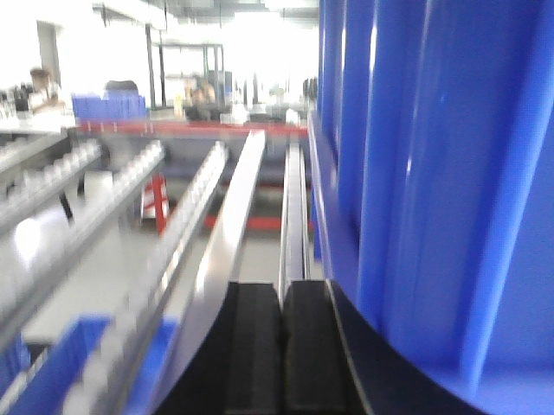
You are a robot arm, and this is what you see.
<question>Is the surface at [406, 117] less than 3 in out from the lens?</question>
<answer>no</answer>
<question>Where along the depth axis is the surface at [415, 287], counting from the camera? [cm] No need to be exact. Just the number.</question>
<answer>18</answer>
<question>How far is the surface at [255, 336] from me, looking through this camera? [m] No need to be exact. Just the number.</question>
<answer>0.09</answer>
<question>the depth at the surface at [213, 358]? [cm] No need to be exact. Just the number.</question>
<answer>8</answer>
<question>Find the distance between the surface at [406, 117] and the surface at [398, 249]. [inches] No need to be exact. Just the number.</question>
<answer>2</answer>
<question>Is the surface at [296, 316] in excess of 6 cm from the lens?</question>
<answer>yes</answer>
